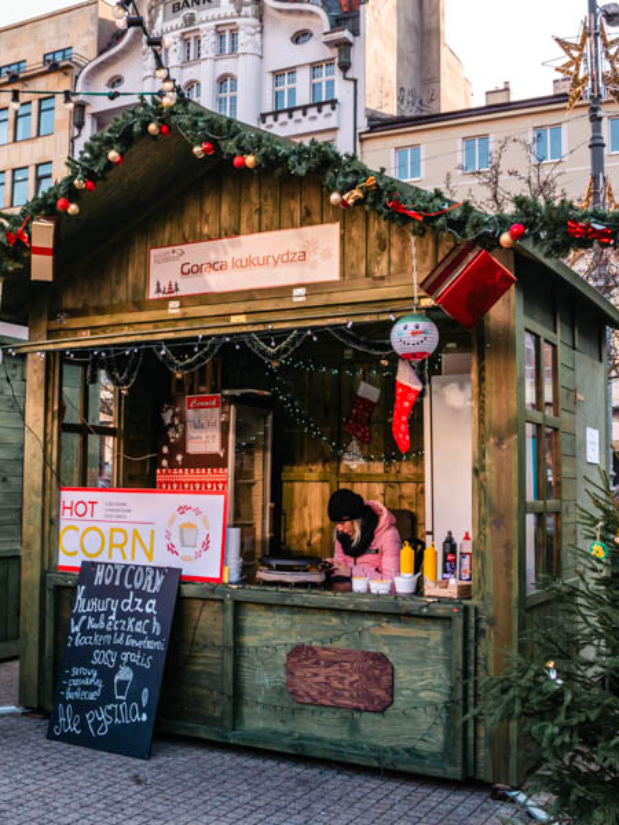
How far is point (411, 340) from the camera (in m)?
5.102
